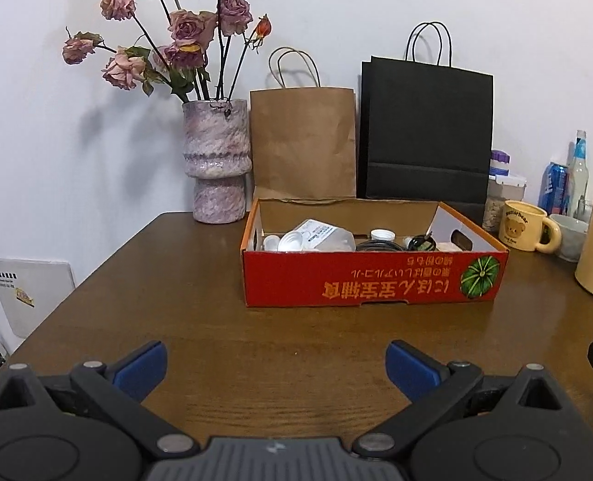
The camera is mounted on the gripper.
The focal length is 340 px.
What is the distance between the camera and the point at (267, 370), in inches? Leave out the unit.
11.4

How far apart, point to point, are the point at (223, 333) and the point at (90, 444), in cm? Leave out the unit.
30.0

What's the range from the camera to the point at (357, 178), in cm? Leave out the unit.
68.1

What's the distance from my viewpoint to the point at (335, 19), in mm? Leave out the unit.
611

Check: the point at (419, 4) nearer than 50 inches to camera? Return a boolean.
true

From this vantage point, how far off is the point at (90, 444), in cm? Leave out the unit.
4.8

